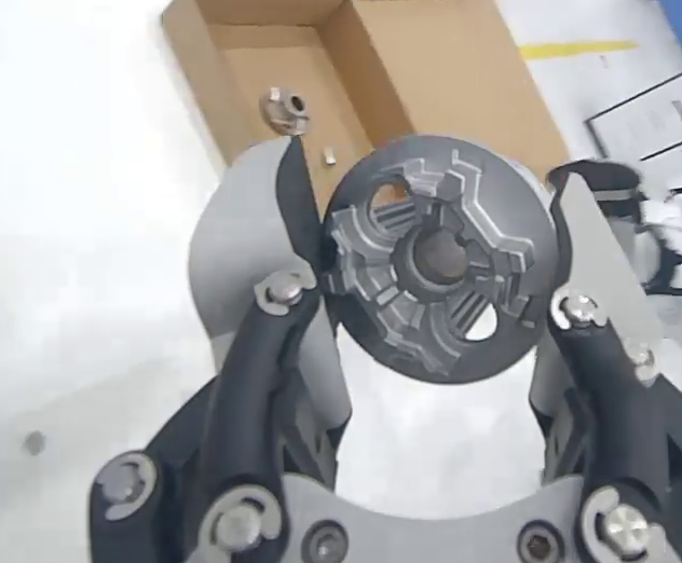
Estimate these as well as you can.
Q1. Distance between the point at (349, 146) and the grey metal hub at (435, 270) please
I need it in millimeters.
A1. 508 mm

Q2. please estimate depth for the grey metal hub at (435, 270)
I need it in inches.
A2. 4.7 in

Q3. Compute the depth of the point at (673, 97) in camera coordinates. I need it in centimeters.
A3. 224.3 cm

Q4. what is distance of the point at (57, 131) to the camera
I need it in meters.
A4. 0.404 m

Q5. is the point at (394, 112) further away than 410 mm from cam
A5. yes

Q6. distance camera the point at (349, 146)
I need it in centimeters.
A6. 60.1 cm

